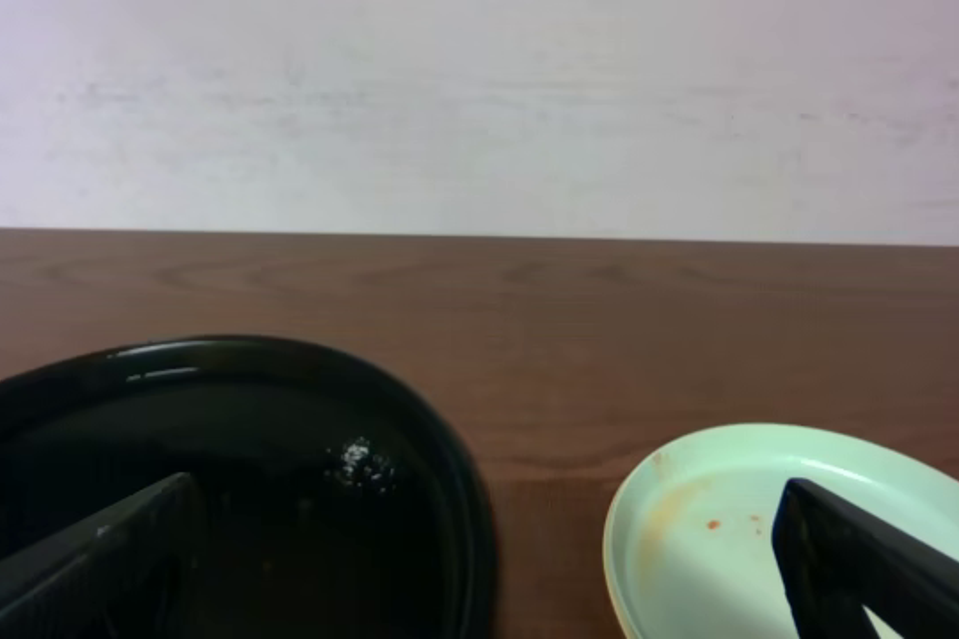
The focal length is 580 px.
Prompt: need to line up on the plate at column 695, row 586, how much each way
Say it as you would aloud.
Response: right by nine centimetres and down by fifteen centimetres

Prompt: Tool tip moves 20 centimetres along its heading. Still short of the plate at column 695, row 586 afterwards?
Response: no

